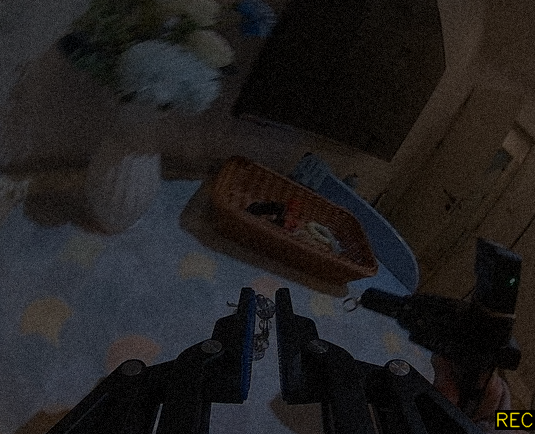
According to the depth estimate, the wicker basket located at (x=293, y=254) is 38 centimeters from the camera.
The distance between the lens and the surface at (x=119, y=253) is 27 centimeters.
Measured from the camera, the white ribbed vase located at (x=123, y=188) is 25 centimeters away.
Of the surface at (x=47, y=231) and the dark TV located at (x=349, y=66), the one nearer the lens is the surface at (x=47, y=231).
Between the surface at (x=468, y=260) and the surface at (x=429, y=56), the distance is 213 centimeters.
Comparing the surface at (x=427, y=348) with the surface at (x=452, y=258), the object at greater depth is the surface at (x=452, y=258).
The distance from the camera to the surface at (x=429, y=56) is 61 centimeters.
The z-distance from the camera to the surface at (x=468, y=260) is 193 centimeters.
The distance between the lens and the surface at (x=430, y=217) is 173 centimeters.
